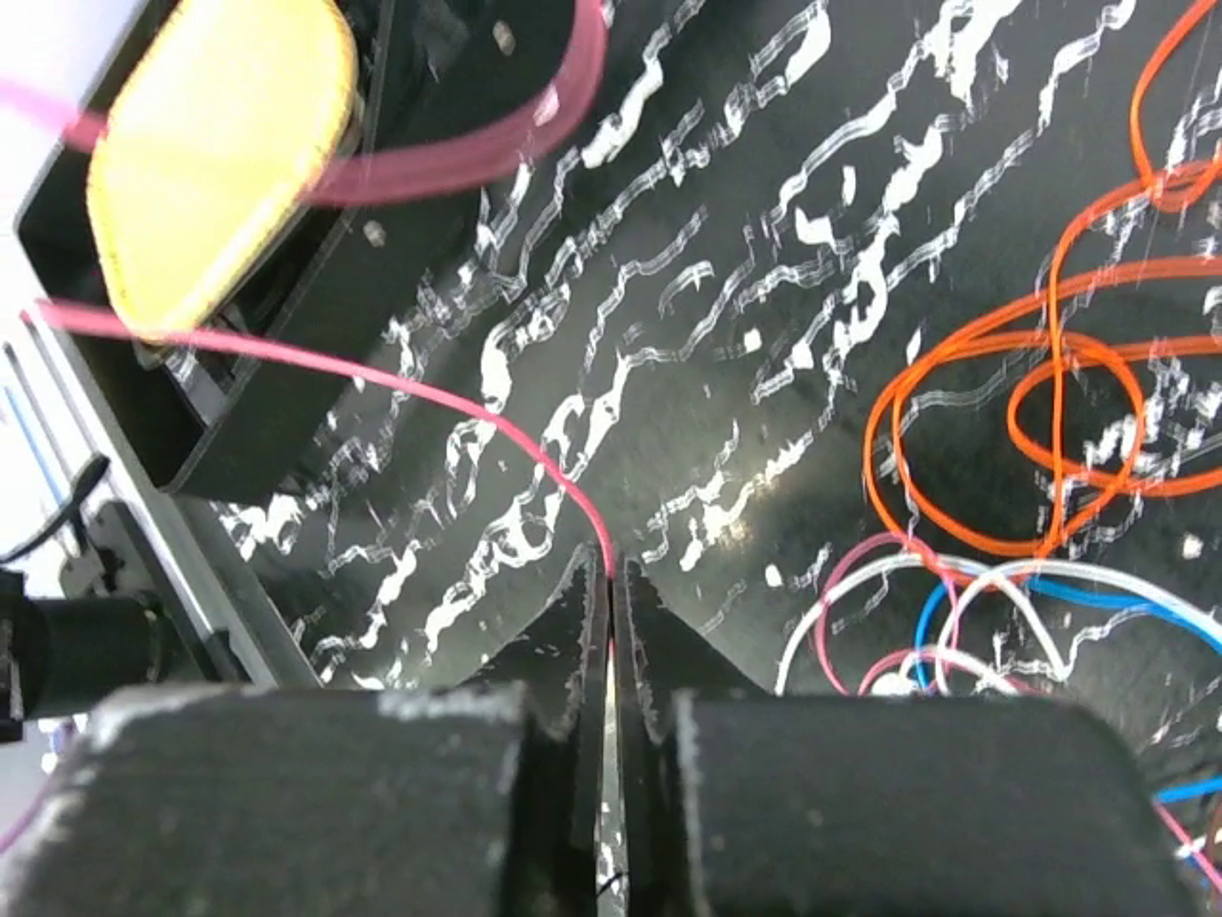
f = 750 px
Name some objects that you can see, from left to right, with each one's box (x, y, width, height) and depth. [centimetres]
black plastic box: [17, 0, 556, 504], 32.2 cm
yellow oval sponge: [86, 0, 271, 342], 39.6 cm
orange cable: [863, 0, 359, 558], 24.6 cm
white cable: [897, 646, 123, 49], 23.8 cm
blue cable: [915, 577, 307, 113], 22.4 cm
white cable: [934, 567, 135, 128], 24.0 cm
blue cable: [1155, 778, 67, 26], 21.1 cm

